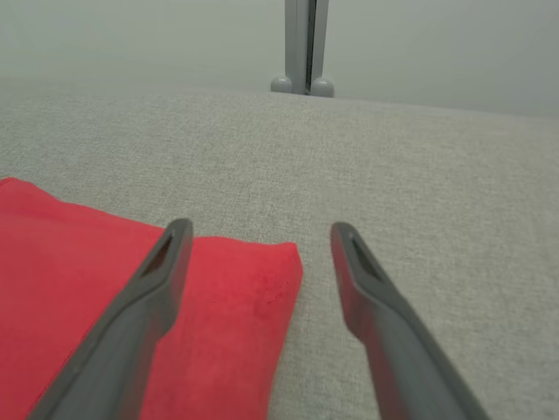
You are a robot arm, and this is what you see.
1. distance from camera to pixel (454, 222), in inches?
8.2 inches
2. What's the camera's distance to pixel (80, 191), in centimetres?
22.7 centimetres
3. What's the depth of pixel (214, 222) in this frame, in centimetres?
20.7 centimetres
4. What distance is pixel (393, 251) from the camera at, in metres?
0.193 metres
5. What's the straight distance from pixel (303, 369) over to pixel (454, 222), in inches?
4.9 inches
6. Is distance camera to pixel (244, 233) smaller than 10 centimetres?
Nope
